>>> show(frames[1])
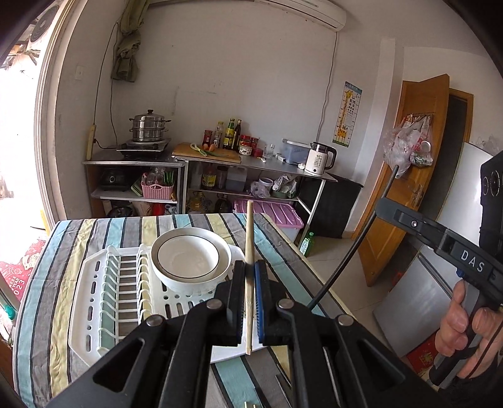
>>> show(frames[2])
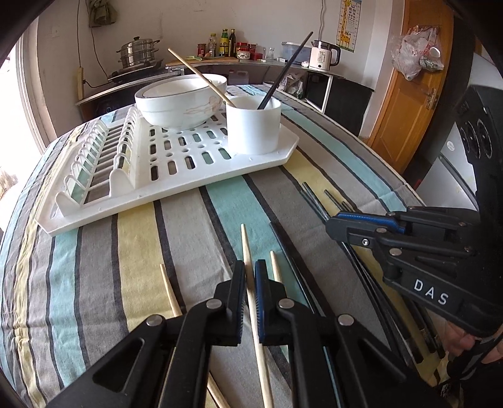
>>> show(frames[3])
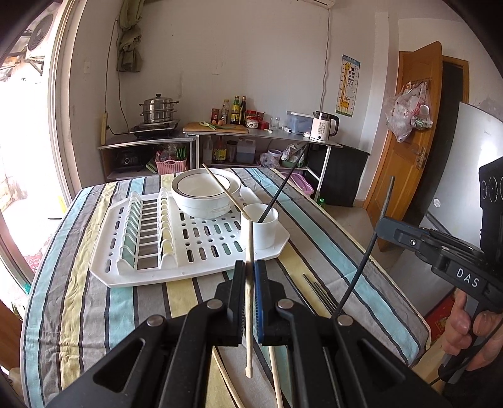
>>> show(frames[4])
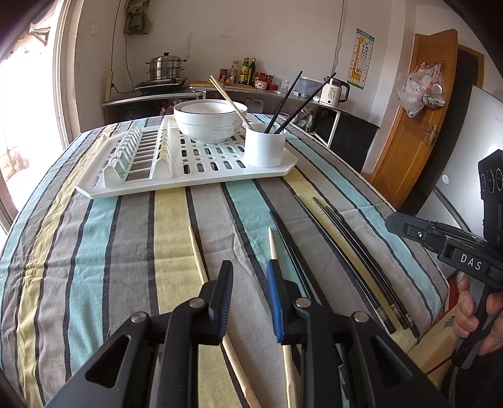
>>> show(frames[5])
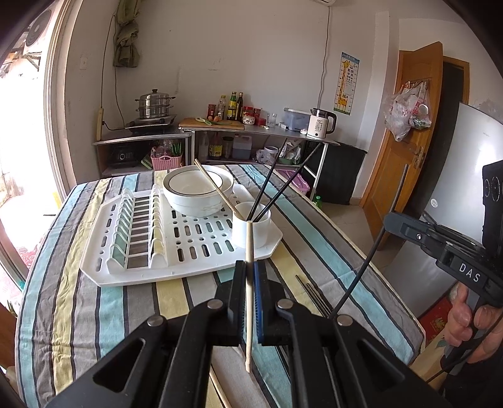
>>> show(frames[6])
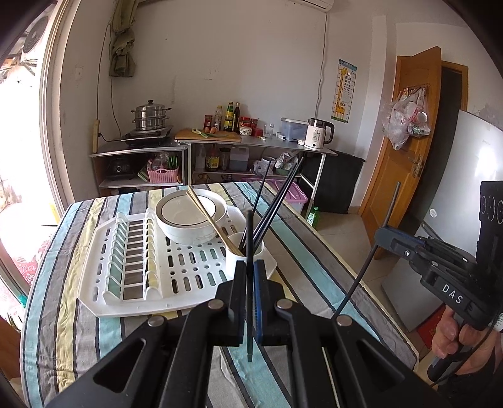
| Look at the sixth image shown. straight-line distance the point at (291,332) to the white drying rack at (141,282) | 1.1 feet |
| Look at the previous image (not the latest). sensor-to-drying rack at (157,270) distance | 0.9 feet |
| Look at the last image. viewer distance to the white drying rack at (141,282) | 1.0 feet |
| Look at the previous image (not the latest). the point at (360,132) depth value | 5.8 feet |
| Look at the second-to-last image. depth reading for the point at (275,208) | 1.6 feet |
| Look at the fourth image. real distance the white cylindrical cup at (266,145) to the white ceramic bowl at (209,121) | 0.4 feet |
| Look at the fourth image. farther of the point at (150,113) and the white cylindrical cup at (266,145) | The point at (150,113) |
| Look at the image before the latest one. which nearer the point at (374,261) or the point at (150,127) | The point at (150,127) |
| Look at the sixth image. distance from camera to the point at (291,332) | 0.2 feet |
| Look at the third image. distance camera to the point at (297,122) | 4.8 feet |
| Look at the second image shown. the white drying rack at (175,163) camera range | 0.7 feet |
